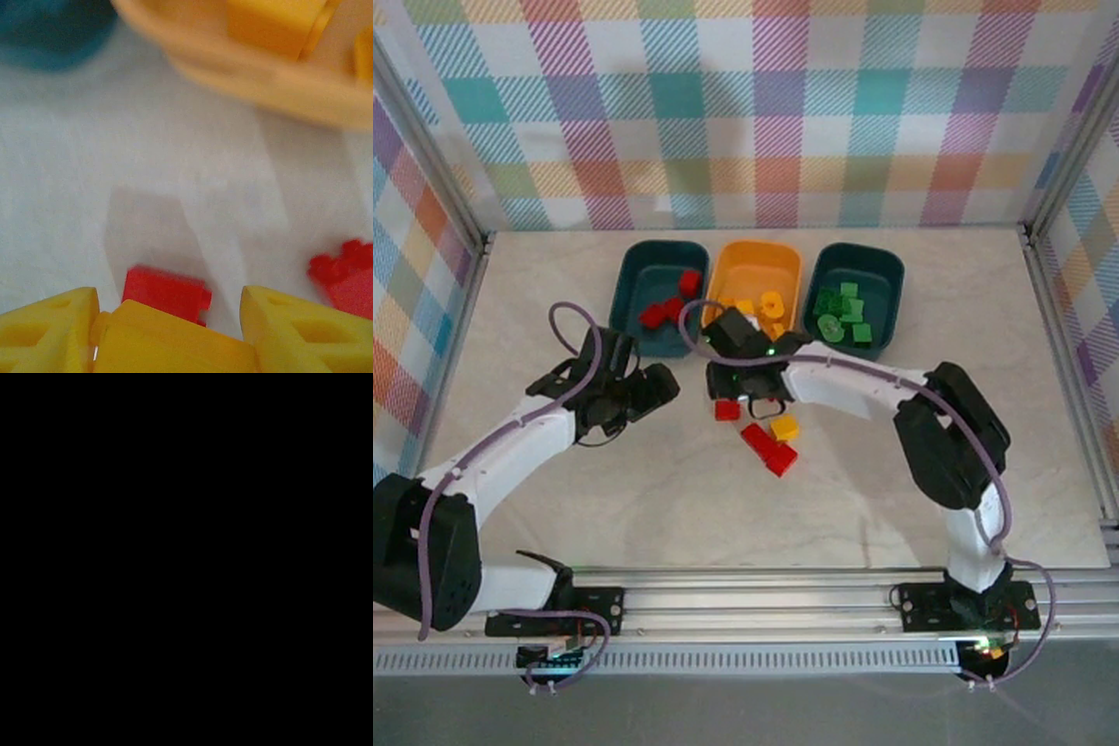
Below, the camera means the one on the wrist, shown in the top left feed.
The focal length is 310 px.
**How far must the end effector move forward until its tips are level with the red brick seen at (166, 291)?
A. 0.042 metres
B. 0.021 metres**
A

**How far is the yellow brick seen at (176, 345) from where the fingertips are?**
0.020 metres.

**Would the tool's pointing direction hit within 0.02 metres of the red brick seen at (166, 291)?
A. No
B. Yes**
A

